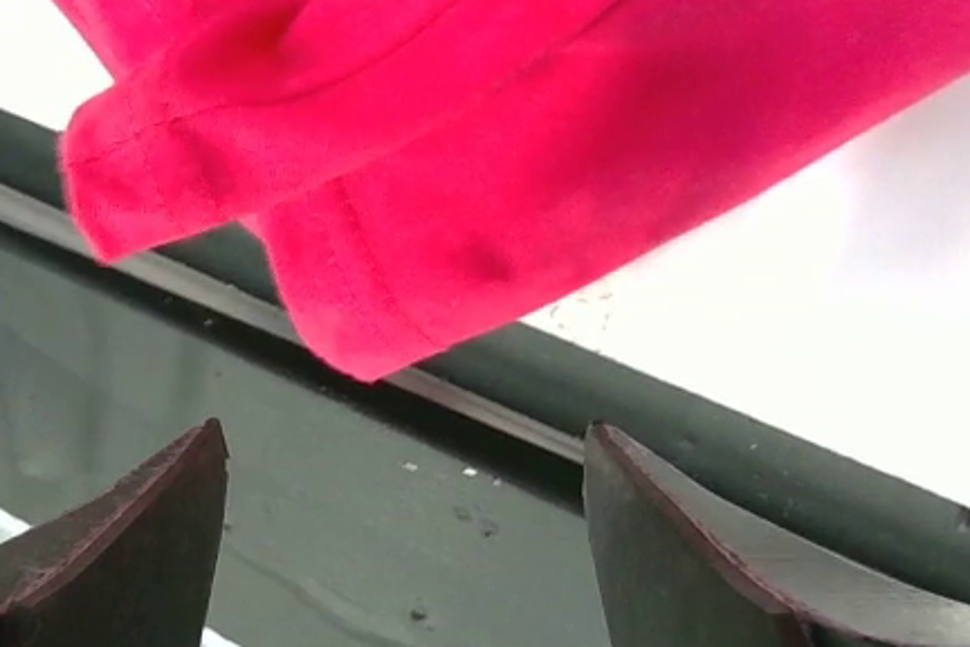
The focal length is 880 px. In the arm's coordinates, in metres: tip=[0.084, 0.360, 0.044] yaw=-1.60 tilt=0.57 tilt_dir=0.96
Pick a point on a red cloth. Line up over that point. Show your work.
Red cloth: pixel (474, 39)
Where the gripper would land: (489, 339)
Error right in the picture: about 0.004 m
Error up in the picture: about 0.065 m
Picture right, in the arm's axes = (cos(yaw), sin(yaw)) = (cos(-1.60), sin(-1.60)) = (-0.029, -1.000)
Picture up, in the arm's axes = (-sin(yaw), cos(yaw)) = (1.000, -0.029)
Move = error right * picture right + error up * picture up = 0.004 * (-0.029, -1.000) + 0.065 * (1.000, -0.029) = (0.065, -0.006) m
Target = tip + move = (0.084, 0.360) + (0.065, -0.006) = (0.149, 0.354) m
Distance to move = sqrt(0.065^2 + (-0.006)^2) = 0.065 m
Already lined up (within 0.02 m)? 0.065 >= 0.02, so no
